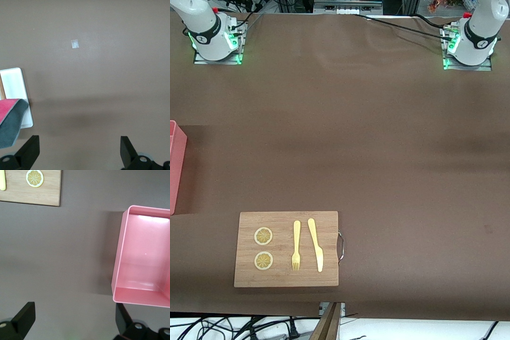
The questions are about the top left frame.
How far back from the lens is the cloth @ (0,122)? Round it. 42 cm
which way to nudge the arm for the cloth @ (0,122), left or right left
